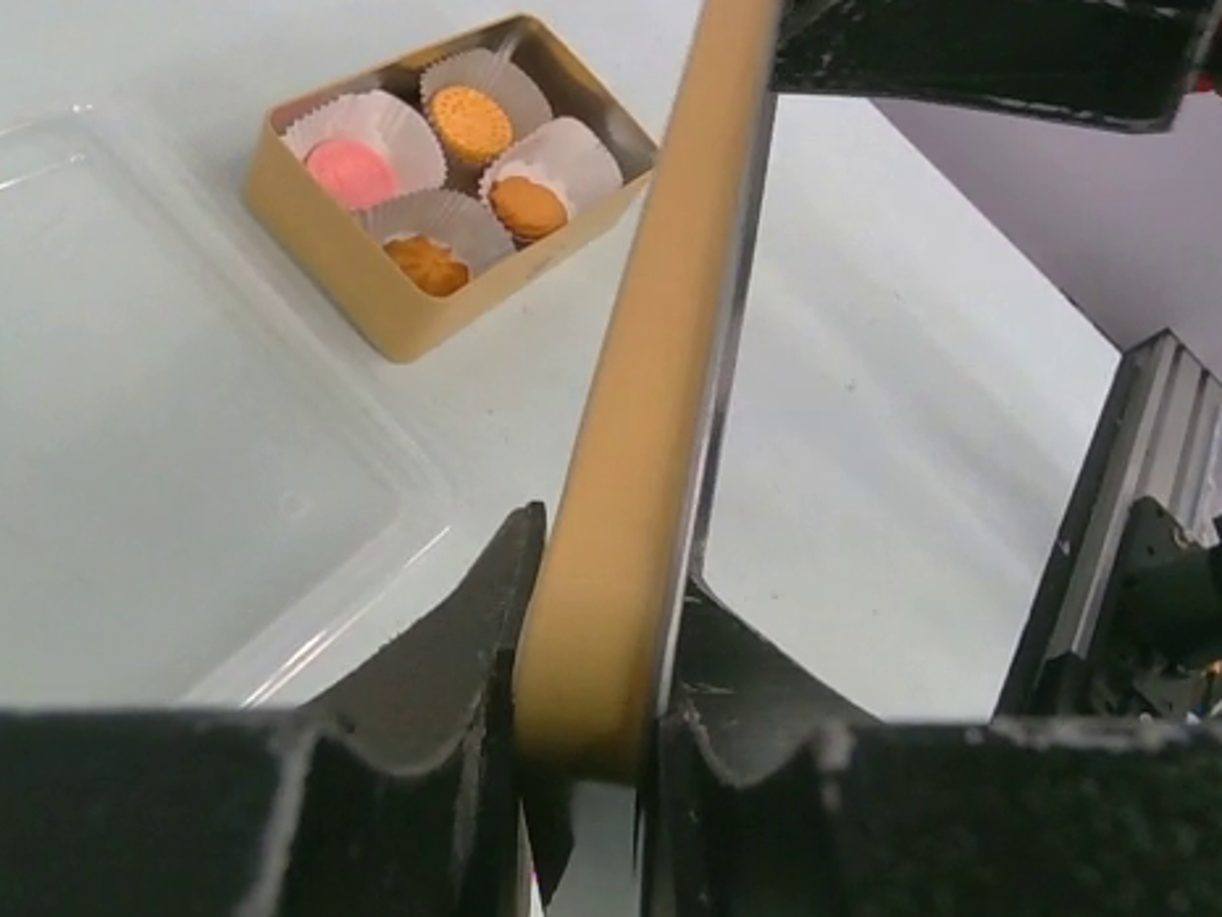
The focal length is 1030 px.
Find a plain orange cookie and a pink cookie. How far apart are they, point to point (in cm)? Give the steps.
Plain orange cookie: pixel (469, 119), depth ~ 53.5 cm
Pink cookie: pixel (345, 166), depth ~ 48.8 cm
Gap in the image plane ~ 6.4 cm
Depth gap = 53.5 - 48.8 = 4.7 cm
Total distance = sqrt(gap in the image plane**2 + depth gap**2) = sqrt(6.4**2 + 4.7**2) = 7.9 cm
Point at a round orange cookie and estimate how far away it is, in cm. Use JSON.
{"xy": [521, 201], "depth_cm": 52.5}
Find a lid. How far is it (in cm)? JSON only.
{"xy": [67, 469], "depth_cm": 37.1}
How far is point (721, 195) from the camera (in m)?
0.120
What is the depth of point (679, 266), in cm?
11.2
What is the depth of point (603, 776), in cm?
8.2
